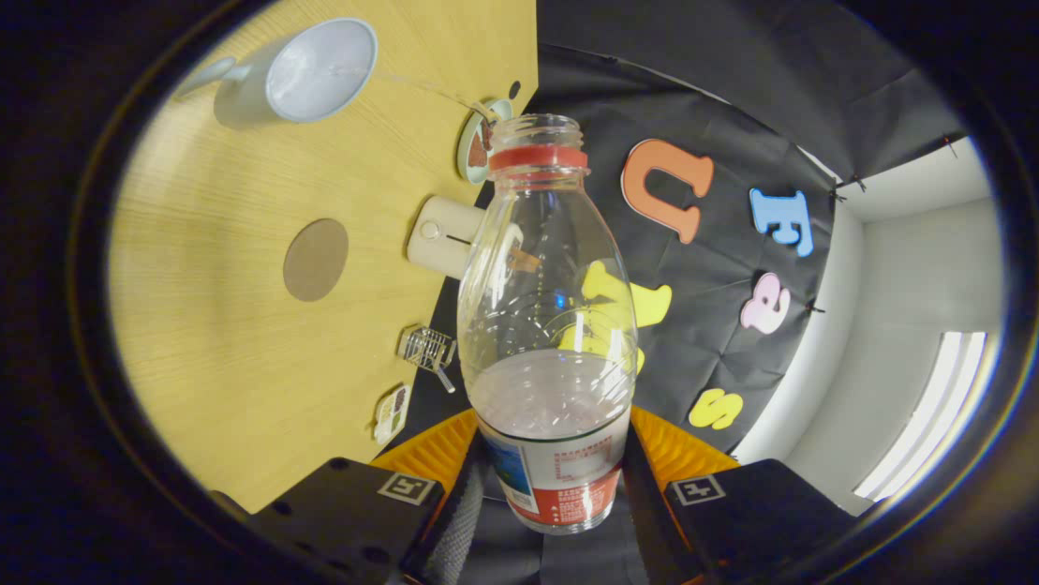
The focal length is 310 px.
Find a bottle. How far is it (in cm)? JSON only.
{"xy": [548, 332], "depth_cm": 8.9}
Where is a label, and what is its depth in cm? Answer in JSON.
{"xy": [556, 475], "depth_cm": 9.4}
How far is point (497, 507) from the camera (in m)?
0.84
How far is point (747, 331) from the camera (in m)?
0.97
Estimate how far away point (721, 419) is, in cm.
101.9
